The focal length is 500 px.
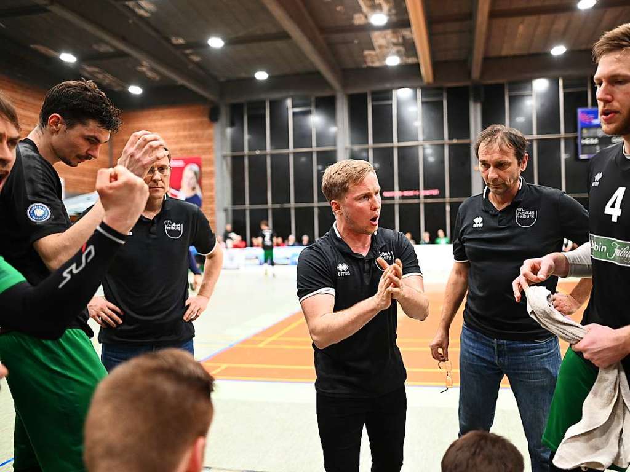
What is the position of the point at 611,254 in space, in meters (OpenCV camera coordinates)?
(1.22, 0.07, 2.06)

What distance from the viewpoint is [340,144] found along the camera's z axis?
2334 cm

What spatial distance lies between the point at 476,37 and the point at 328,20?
16.8ft

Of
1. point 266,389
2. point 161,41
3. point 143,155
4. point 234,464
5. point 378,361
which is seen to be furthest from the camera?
point 161,41

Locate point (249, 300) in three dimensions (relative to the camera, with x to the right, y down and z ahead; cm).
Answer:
(-158, 155, 1199)

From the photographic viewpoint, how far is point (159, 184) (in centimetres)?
314

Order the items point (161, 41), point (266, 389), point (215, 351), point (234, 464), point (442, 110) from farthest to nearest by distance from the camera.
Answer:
point (442, 110), point (161, 41), point (215, 351), point (266, 389), point (234, 464)

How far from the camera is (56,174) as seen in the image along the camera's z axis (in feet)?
7.63

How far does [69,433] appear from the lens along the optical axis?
211 cm

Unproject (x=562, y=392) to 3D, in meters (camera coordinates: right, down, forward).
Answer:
(1.12, 0.71, 2.26)

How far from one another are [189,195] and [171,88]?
657 centimetres

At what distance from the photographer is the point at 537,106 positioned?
21.6 m

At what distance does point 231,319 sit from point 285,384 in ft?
13.8

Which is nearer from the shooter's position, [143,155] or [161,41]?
[143,155]

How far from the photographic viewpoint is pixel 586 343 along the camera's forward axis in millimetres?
1968

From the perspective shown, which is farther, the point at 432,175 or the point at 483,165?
the point at 432,175

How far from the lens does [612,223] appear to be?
6.75 feet

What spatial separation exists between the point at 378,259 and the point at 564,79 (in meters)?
22.6

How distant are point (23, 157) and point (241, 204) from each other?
22.9 m

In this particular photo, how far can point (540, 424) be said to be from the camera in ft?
9.13

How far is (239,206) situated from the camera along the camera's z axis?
25.0 meters

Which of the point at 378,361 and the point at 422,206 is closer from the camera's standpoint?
the point at 378,361

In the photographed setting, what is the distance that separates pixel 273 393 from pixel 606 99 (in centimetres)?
419
